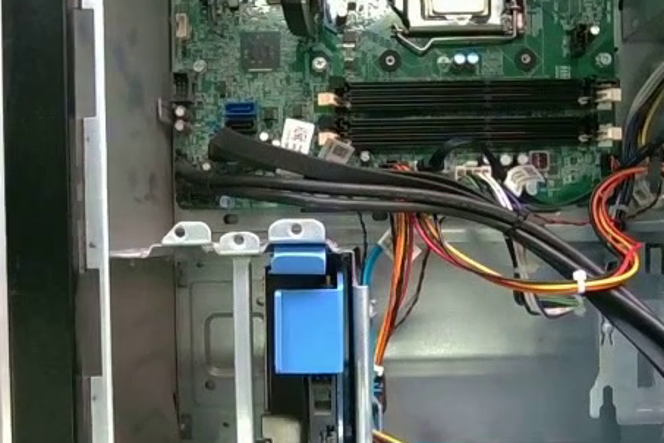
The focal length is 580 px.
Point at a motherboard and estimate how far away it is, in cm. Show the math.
Location: (364, 24)
Opposite edges: (173, 44), (613, 44)
Span in pixels = 613 - 173 = 440 px
Actual span ≈ 24.4 cm
Distance from the camera = focal length * actual span / span in pixels = 580 * 24.4 / 440 = 32.2 cm
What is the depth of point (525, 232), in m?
0.26
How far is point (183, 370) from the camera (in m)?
0.33
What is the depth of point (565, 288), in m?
0.23
